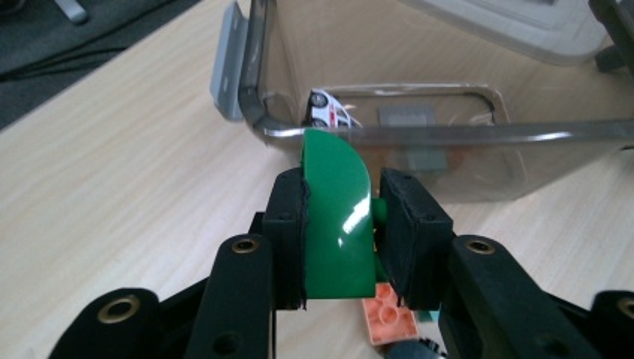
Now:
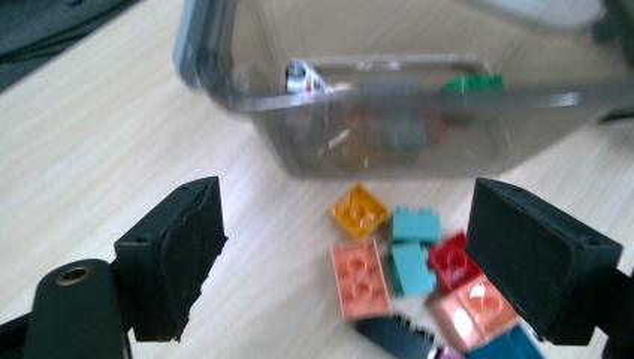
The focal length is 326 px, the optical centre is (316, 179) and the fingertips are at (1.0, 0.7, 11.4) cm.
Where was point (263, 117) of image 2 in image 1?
[294, 147]
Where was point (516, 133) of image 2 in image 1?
[530, 160]
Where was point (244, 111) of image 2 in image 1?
[278, 142]
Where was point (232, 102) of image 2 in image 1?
[267, 134]
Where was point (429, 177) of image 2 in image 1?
[449, 200]
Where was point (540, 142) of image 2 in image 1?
[555, 169]
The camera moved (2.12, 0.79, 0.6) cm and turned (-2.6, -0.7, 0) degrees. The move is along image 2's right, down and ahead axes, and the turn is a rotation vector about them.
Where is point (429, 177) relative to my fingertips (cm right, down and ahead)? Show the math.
Same point in image 1: (449, 200)
Lens distortion: small
With the camera's turn undone = (449, 200) rotated by (2.6, 0.7, 0) degrees = (453, 185)
Disparity in x = 453 − 429 = 24 px
Pixels from centre = 453 − 316 = 137 px
Depth = (focal length × move right − pixels from centre × move ahead) / disparity = (326 × 2.12 − 137 × 0.6) / 24 = (691.12 − 82.2) / 24 = 608.92 / 24 = 25.4 cm
Right of the camera = (x − centre x) × depth / focal length = (429 − 316) × 25.4 / 326 = 8.8 cm
Down from the camera = (y − centre y) × depth / focal length = (177 − 179) × 25.4 / 326 = -0.2 cm
Offset = (right, down, depth) − fingertips = (8.8, -0.2, 25.4) − (1.0, 0.7, 11.4) = (7.8, -0.9, 14.0) cm
Is that point where the fingertips would close? no
